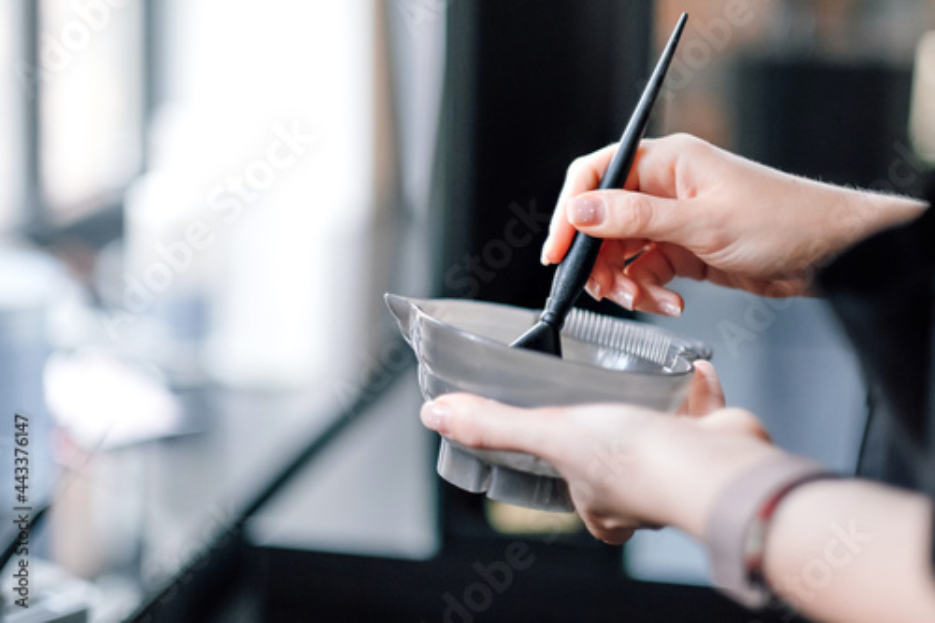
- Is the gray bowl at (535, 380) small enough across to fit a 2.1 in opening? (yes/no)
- No
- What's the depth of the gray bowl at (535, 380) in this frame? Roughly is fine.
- 24 in
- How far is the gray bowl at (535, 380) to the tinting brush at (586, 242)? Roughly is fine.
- 5 in
